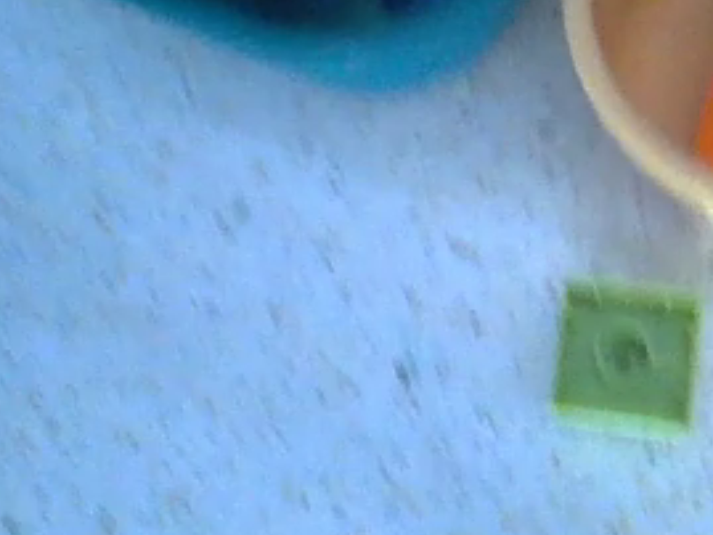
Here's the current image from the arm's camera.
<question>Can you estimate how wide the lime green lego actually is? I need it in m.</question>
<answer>Best guess: 0.030 m.</answer>
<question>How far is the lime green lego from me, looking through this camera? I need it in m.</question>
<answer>0.237 m from the camera.</answer>
